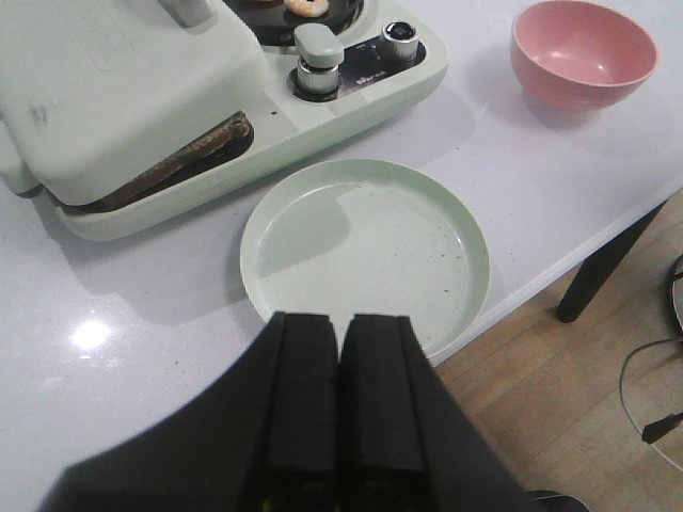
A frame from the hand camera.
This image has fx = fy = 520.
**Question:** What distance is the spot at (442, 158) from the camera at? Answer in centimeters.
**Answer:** It's 47.6 centimeters away.

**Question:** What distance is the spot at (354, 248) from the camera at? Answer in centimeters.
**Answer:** It's 40.7 centimeters away.

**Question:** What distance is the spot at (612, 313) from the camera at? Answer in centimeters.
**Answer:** It's 128.7 centimeters away.

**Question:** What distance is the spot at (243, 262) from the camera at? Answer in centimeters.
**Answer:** It's 37.6 centimeters away.

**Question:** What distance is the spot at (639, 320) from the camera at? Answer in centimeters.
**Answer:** It's 127.9 centimeters away.

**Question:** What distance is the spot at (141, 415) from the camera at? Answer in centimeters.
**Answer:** It's 33.2 centimeters away.

